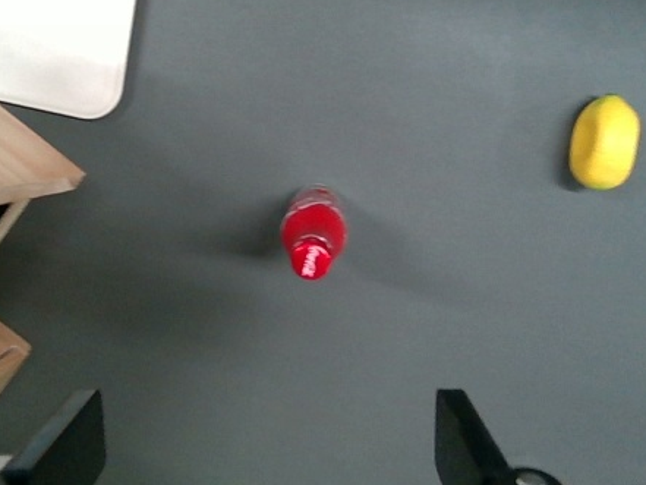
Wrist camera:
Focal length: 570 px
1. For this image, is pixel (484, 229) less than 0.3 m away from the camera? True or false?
false
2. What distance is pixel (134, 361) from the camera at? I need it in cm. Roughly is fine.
Measured from the camera, pixel (134, 361) is 61 cm away.
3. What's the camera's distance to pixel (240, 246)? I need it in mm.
Pixel (240, 246) is at a depth of 576 mm.
